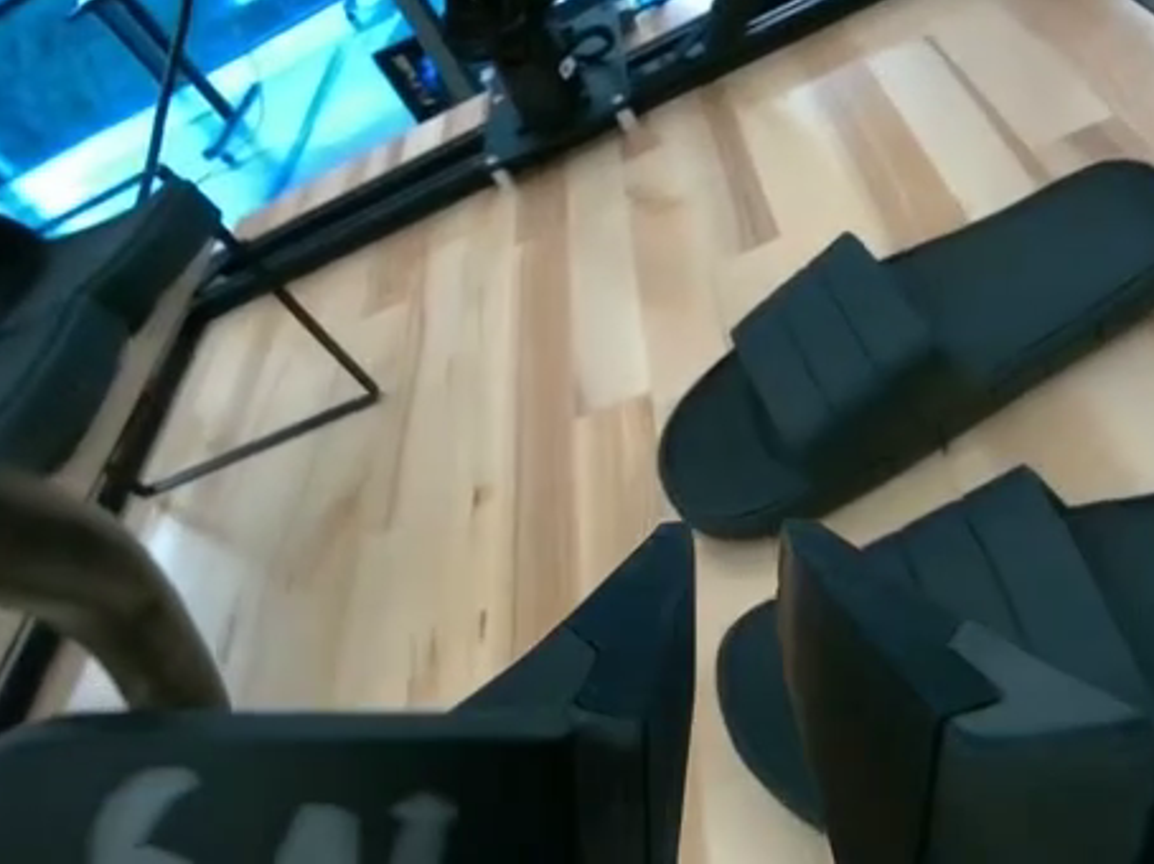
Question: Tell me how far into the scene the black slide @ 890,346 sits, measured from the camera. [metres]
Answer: 0.298

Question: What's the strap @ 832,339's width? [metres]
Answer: 0.067

